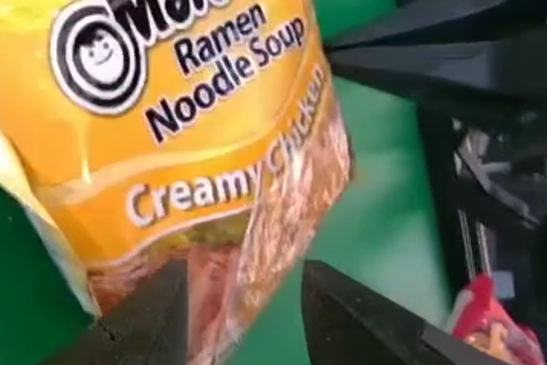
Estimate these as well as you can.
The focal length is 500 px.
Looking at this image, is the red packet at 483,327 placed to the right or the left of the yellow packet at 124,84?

right

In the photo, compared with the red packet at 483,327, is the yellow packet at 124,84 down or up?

up

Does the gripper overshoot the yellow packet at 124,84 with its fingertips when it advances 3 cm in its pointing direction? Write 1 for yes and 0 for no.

1

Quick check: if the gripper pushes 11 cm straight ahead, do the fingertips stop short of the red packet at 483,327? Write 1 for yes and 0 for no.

1

